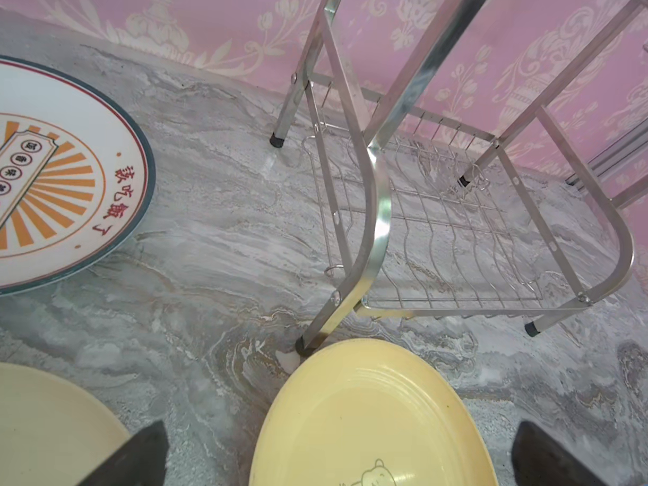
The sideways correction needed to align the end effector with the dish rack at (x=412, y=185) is 10 centimetres to the right.
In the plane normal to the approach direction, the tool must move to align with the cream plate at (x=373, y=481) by 3 centimetres to the right and 19 centimetres down.
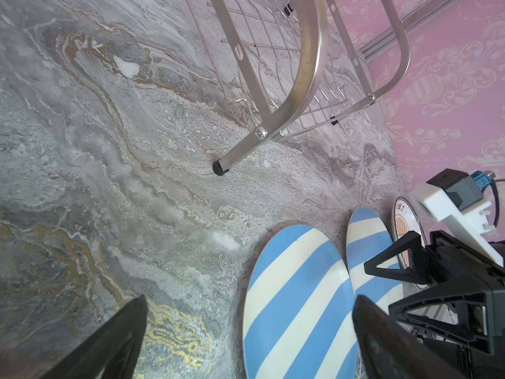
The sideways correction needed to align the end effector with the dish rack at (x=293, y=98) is 3 centimetres to the right.
